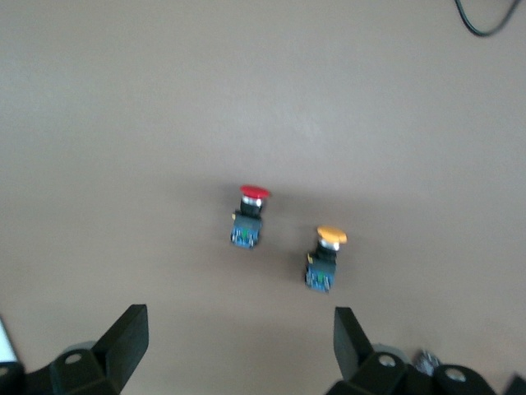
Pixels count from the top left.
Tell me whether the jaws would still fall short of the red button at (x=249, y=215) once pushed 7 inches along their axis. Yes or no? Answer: Yes
